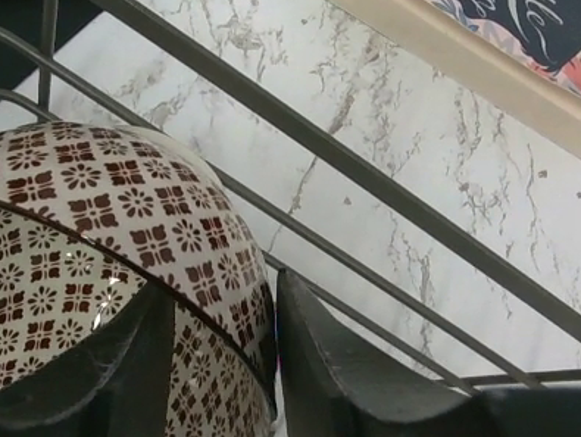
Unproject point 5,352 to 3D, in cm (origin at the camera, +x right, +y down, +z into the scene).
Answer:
(-9.1, 4.3, 17.6)

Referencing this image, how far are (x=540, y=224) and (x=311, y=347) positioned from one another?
0.863 ft

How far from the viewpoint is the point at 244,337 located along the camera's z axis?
0.12m

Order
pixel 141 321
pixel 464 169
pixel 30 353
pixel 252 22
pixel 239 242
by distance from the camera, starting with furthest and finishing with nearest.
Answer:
pixel 464 169 → pixel 252 22 → pixel 30 353 → pixel 239 242 → pixel 141 321

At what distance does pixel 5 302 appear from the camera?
0.578ft

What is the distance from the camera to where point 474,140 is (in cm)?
31.7

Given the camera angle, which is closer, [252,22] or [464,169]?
[252,22]

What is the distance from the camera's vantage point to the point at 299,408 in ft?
0.32

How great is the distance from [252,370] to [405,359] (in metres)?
0.17

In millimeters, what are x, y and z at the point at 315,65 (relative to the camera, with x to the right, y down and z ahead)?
(12, -76, 286)

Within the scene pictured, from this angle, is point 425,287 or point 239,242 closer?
point 239,242

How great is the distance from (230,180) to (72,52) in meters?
0.09

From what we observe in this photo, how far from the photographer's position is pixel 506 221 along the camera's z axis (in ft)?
1.03

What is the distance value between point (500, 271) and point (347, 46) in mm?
170

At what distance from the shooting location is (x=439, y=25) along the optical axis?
0.29 meters

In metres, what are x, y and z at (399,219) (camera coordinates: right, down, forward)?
(0.052, 0.001, 0.288)

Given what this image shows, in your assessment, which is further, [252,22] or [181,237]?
[252,22]

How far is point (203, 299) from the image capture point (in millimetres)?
114

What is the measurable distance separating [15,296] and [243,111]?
13.3cm

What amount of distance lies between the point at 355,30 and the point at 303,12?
0.03 metres

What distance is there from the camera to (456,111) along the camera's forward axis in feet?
1.04

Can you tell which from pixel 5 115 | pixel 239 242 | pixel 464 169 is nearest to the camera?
pixel 239 242

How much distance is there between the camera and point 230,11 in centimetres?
27.2
